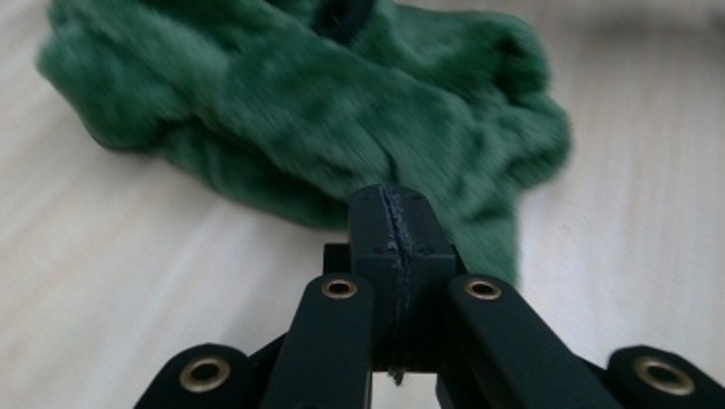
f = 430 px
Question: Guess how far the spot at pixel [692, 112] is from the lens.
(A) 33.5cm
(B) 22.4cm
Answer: B

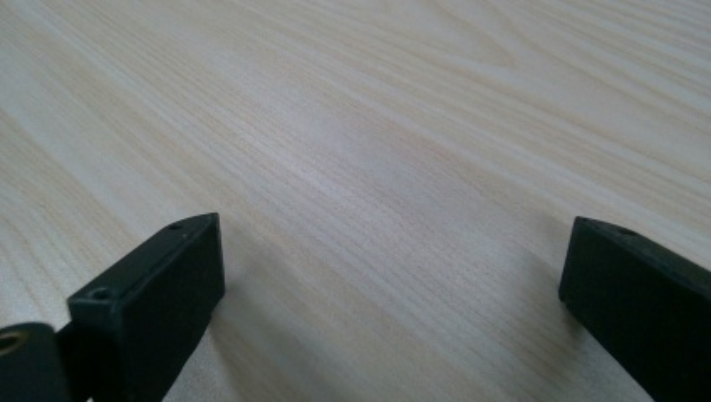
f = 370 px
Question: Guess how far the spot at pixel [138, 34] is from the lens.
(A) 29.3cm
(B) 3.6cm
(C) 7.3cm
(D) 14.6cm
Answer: D

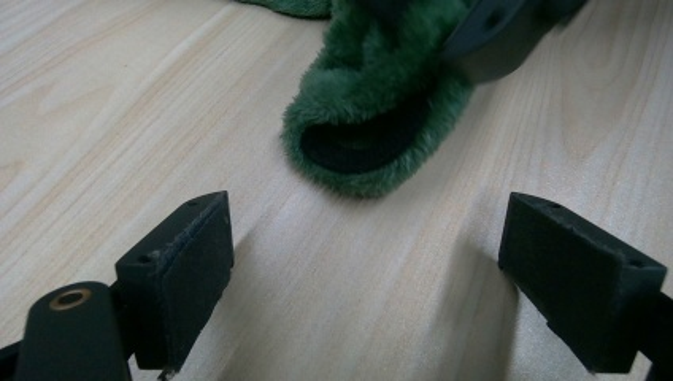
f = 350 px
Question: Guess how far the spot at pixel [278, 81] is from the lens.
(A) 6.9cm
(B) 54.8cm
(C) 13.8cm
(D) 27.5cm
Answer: C

